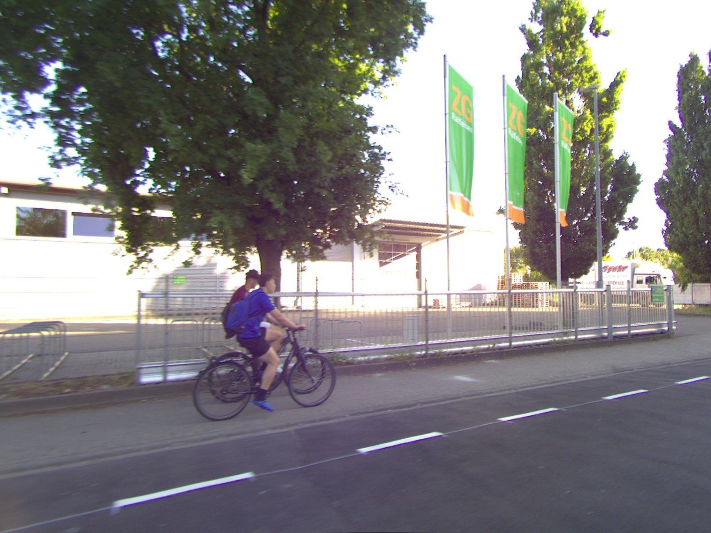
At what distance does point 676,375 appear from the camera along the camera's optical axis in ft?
23.4

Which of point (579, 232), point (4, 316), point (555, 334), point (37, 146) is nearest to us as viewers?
point (37, 146)

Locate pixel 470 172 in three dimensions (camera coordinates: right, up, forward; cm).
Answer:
(309, 243, 1161)

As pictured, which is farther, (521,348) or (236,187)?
(521,348)

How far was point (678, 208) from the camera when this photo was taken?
23323 mm

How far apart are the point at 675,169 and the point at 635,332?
16167 mm

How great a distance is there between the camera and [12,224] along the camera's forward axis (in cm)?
2321

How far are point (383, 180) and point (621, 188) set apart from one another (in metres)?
11.8

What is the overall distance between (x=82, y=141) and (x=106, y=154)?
42 cm

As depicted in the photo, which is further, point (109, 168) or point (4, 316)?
point (4, 316)

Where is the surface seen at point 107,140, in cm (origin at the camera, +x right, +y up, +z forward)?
(-433, 213, 800)

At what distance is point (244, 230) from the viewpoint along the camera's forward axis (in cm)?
872

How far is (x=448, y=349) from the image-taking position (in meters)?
9.66

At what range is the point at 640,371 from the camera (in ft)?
26.2

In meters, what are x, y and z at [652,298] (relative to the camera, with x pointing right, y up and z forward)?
(9.85, -1.01, 13.90)

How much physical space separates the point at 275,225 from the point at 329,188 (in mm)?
1314

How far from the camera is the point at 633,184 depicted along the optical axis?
49.8ft

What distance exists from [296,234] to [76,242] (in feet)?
68.2

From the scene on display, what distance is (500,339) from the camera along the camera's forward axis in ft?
34.4

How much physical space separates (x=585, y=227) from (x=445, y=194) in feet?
27.6

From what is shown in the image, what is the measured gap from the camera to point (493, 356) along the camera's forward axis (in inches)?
377

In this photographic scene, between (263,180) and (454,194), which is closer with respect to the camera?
(263,180)

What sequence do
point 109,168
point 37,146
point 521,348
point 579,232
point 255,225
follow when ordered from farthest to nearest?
point 579,232, point 521,348, point 109,168, point 255,225, point 37,146
